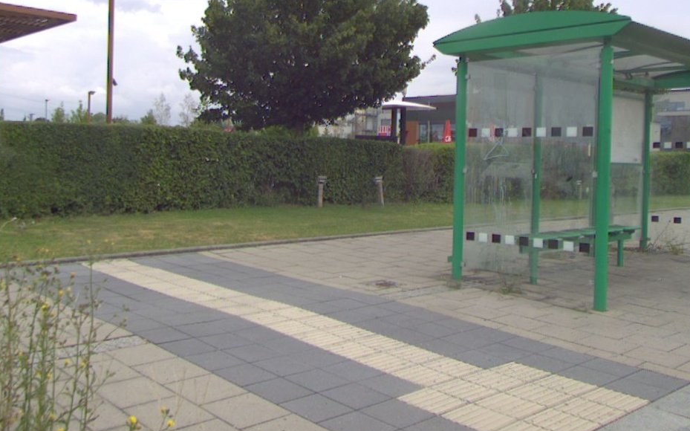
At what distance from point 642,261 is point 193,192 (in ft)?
23.7

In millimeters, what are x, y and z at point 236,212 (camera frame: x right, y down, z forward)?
(-1825, -59, 12243)

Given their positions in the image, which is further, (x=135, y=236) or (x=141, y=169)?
(x=141, y=169)

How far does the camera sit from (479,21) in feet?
23.8

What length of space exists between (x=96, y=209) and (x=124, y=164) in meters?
0.83

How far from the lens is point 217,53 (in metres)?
13.9

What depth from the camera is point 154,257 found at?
26.1 ft

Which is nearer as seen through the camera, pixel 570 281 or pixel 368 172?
pixel 570 281

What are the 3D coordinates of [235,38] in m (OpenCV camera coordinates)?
(-2.13, -3.30, 14.04)

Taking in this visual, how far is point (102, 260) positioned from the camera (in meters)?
7.56

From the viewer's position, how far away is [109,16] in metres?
18.8

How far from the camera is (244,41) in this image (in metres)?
14.1

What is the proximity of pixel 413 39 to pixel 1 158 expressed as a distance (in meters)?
8.90

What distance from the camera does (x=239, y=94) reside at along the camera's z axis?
15.7 meters

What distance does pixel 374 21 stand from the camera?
1353 centimetres

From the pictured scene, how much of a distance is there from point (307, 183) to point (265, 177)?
1032 mm

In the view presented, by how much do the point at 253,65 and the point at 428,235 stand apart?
21.7ft

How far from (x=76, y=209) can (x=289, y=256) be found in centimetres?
468

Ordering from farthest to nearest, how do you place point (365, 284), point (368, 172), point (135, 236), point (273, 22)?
point (368, 172) → point (273, 22) → point (135, 236) → point (365, 284)

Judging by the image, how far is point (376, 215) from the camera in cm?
1262

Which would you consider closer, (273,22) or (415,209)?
(273,22)

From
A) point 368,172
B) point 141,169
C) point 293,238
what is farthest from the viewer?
point 368,172

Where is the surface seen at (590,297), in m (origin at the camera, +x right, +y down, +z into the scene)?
(2.22, 0.71, 6.99)
